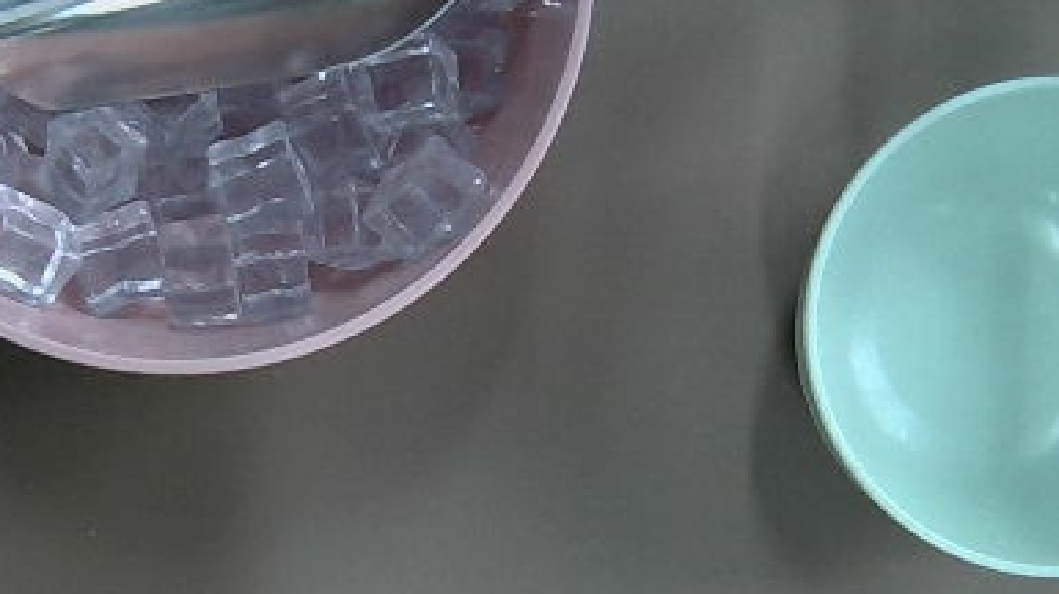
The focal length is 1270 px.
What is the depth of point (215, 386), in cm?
39.5
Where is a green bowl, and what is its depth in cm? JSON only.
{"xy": [1019, 312], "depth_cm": 38.2}
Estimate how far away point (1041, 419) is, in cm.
38.1
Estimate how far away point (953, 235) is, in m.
0.38
